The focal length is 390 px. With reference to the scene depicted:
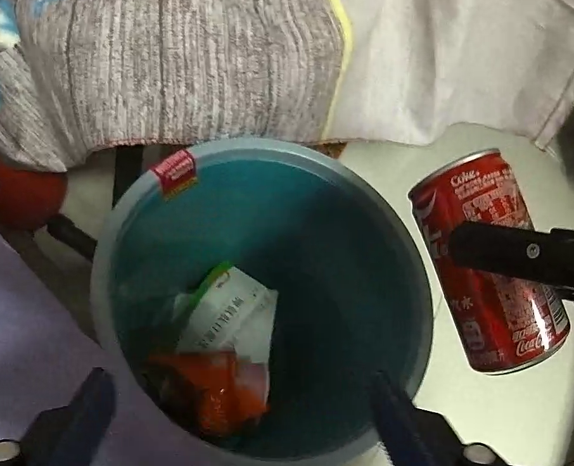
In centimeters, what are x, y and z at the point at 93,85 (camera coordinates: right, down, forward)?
(-13.9, -11.4, 24.9)

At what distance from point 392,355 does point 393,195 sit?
2.315ft

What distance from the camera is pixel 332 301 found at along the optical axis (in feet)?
1.217

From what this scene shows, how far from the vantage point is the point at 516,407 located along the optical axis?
759 millimetres

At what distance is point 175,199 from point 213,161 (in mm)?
40

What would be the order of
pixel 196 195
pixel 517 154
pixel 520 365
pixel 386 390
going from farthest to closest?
pixel 517 154 > pixel 196 195 > pixel 520 365 > pixel 386 390

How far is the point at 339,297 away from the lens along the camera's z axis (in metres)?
0.364

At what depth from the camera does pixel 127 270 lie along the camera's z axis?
252mm

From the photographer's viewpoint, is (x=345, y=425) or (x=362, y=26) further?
(x=362, y=26)

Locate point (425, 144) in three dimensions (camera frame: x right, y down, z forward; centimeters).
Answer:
(17.0, -11.0, 44.7)

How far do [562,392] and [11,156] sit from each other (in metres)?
1.324

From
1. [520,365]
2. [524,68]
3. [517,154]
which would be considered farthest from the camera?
[517,154]

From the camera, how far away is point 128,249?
24.4cm

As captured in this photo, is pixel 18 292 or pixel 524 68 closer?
pixel 18 292

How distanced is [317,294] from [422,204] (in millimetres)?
234

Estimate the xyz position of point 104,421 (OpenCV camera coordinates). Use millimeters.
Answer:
(-49, 51, 89)

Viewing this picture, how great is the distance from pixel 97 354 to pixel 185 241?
198 millimetres

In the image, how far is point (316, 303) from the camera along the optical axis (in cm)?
39.0

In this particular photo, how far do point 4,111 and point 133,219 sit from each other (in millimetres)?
289

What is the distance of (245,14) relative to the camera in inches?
11.49

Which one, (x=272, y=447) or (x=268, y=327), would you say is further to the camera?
(x=268, y=327)

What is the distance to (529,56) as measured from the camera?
411 mm

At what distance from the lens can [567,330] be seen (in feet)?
0.457
